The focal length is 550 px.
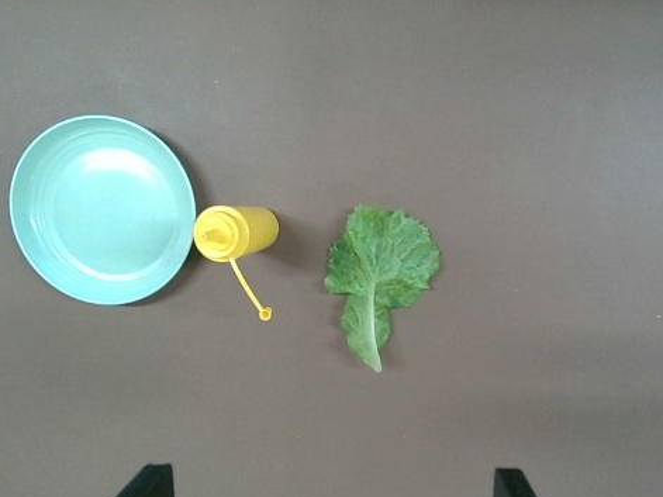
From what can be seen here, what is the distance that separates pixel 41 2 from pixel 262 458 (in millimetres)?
549

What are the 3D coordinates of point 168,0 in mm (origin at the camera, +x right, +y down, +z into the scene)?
(-168, -256, 594)

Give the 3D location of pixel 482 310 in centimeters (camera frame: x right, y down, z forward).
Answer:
(16.7, 6.9, 59.1)

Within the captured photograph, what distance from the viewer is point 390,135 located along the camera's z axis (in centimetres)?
58.4

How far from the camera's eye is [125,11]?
1.967ft

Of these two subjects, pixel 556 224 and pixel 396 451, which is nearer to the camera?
pixel 556 224

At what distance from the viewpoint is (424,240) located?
22.99 inches

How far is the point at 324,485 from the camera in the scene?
2.060ft

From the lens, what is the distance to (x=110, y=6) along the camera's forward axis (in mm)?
601

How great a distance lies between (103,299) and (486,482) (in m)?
0.479

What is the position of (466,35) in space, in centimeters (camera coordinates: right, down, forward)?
(14.0, -22.0, 56.7)

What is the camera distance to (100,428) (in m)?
0.647

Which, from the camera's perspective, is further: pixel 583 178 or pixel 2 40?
pixel 2 40

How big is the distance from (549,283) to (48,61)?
589 mm

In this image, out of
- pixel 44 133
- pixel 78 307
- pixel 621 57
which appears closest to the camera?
pixel 621 57

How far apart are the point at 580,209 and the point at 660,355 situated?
7.53 inches

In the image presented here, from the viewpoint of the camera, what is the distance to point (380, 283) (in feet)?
1.908

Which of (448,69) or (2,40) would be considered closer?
(448,69)

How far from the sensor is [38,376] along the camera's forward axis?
25.51 inches

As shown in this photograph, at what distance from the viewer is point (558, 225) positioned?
575mm

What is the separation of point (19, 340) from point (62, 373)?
62mm

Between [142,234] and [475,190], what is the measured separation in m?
0.364

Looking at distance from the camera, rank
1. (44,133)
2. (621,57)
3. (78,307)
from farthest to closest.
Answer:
(78,307) > (44,133) > (621,57)
